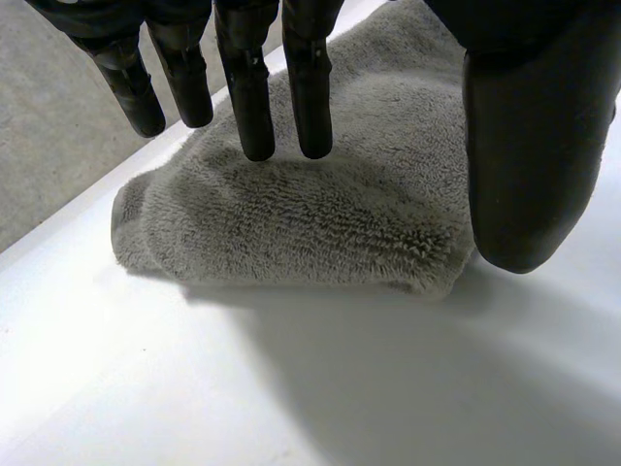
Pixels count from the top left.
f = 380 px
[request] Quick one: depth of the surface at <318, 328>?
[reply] 0.160 meters
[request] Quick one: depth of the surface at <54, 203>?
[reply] 0.634 meters
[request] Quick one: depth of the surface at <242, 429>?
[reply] 0.140 meters
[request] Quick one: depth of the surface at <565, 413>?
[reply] 0.110 meters
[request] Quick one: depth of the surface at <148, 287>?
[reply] 0.248 meters
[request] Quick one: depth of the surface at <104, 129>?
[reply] 0.646 meters
